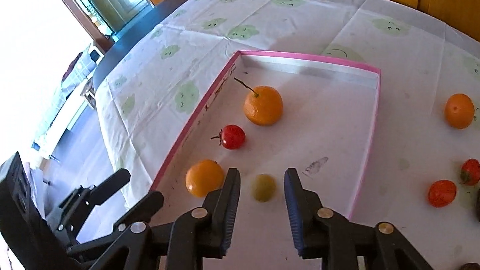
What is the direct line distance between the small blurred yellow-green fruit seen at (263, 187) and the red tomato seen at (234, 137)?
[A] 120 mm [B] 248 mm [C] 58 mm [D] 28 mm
[C]
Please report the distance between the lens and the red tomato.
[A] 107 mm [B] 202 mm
[B]
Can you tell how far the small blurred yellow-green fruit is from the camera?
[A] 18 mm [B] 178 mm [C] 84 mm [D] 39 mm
[B]
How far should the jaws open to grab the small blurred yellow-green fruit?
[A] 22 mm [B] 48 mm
[A]
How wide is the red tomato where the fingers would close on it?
27 mm
